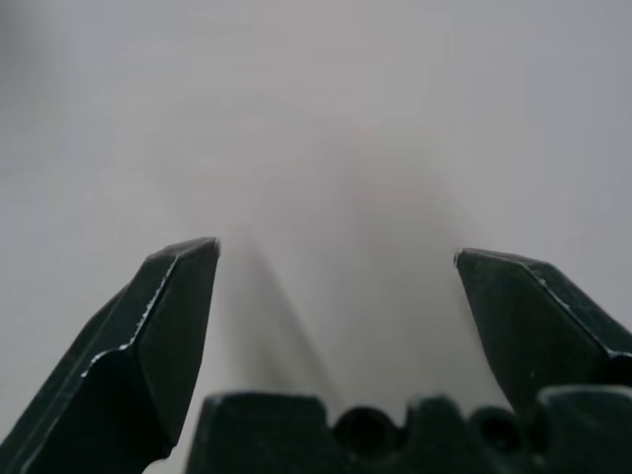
Seen from the camera, which is farther off, the point at column 260, row 274 or the point at column 527, row 277?

The point at column 260, row 274

Seen from the camera, which is farther off, the point at column 564, row 293 or the point at column 322, row 218?

The point at column 322, row 218

Seen from the camera, which is farther off, the point at column 273, row 381 or the point at column 129, row 293?

The point at column 273, row 381

How far does the point at column 542, row 329 lie from the point of view of this shot in millimetres?

~68 mm

need distance the point at column 542, row 329 to the point at column 129, row 293
Give it in millimetres.

~72 mm

Give the 3D distance separating the point at column 273, row 381 and the point at column 564, row 293. Give it in millimetres.

~89 mm

